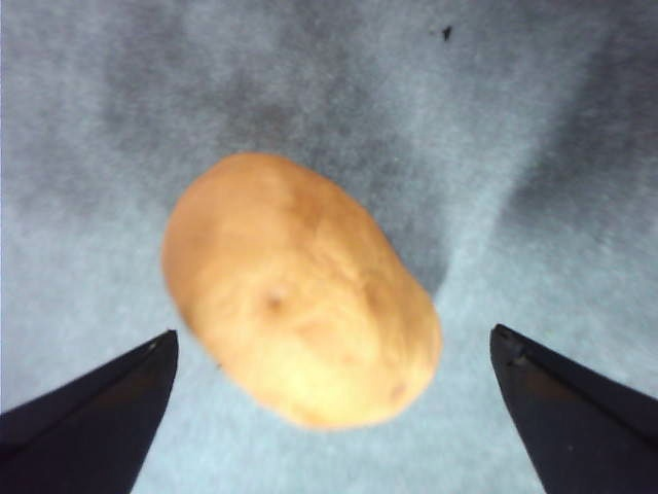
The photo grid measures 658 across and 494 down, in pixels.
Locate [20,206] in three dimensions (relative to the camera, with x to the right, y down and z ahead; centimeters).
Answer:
(-10.9, -1.4, 16.2)

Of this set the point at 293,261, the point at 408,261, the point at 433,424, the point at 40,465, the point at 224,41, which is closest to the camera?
the point at 40,465

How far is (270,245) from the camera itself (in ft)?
0.366

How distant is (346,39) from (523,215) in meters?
0.085

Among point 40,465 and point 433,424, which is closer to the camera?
point 40,465

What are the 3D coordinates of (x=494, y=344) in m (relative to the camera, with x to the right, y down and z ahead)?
(0.045, 0.027, 0.133)

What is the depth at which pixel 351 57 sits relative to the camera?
0.482 ft

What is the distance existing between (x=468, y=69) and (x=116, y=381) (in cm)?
13.2

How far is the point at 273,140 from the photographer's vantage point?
0.509 feet

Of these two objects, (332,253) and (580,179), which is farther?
(580,179)

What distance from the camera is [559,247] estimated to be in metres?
0.170

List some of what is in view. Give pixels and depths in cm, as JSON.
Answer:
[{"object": "potato", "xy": [298, 292], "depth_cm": 11.3}]

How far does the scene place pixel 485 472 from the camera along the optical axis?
20.8cm

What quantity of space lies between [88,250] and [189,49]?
79 mm

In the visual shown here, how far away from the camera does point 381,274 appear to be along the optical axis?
4.88 inches

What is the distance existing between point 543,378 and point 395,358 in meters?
0.037

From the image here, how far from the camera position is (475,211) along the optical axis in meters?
0.165

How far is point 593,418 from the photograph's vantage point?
0.294 feet
